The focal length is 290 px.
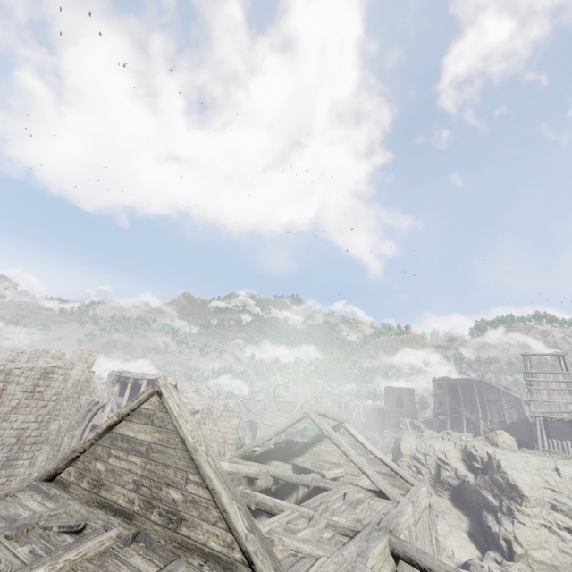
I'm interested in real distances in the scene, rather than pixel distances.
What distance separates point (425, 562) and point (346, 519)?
6.99 ft

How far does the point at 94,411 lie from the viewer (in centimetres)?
2134

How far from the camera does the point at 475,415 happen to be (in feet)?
147

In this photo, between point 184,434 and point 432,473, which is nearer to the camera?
point 184,434

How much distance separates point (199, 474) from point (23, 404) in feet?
73.0

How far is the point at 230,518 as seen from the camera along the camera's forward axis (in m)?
5.31

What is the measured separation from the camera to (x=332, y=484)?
13.1m

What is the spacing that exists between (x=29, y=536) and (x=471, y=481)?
2508 centimetres

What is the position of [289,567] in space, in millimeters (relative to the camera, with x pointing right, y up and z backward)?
(66, -5935, -6039)

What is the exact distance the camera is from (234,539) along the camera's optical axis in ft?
17.0

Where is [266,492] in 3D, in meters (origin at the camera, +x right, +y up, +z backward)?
(-1.21, -12.97, -18.00)

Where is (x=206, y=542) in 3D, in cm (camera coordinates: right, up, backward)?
(-152, -485, -542)

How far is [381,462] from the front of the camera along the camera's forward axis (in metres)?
16.3

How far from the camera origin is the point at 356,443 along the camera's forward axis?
1738 centimetres

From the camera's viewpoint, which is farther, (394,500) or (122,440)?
(394,500)

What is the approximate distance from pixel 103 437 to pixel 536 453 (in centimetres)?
2904

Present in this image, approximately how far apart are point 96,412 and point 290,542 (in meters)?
20.7

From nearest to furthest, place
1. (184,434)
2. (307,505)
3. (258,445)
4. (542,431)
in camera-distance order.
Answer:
(184,434) < (307,505) < (258,445) < (542,431)

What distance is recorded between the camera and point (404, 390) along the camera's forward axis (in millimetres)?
61188

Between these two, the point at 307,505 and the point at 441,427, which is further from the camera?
the point at 441,427

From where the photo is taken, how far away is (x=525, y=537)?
16.2 m

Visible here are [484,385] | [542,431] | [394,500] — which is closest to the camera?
[394,500]

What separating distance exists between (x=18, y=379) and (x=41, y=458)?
5.98 metres
